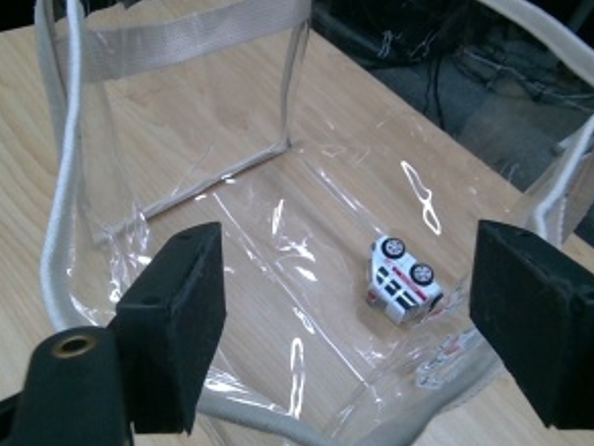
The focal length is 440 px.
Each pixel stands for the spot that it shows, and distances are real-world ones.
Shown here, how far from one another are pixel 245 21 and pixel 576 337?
26.8 centimetres

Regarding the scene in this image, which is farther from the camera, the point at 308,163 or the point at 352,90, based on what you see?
the point at 352,90

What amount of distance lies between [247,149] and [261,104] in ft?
0.218

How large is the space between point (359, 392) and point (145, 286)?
25.3cm

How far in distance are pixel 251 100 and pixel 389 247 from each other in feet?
0.727

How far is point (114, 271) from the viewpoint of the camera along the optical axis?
1.052 ft

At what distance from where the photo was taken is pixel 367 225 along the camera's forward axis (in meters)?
0.379

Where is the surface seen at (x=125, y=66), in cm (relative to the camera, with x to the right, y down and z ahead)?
(-8.9, -8.1, 23.1)

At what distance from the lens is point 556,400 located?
69 millimetres

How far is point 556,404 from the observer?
0.227ft

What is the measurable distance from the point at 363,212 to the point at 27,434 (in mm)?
350

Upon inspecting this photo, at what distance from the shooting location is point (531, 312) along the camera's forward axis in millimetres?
76

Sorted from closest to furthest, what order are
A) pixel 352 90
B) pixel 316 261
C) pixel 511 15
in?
pixel 511 15 < pixel 316 261 < pixel 352 90

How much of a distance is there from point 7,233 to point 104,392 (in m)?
0.334

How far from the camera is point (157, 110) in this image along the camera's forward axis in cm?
42.3

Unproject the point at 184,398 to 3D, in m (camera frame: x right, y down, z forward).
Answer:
(-0.018, 0.028, 0.071)

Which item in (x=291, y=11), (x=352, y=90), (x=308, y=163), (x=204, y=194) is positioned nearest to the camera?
(x=291, y=11)

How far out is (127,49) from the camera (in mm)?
230

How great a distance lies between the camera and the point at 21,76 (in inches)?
16.87

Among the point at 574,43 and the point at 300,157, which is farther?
the point at 300,157

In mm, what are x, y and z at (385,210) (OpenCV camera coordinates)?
(79, -11, 391)

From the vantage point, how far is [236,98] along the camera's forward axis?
0.450m
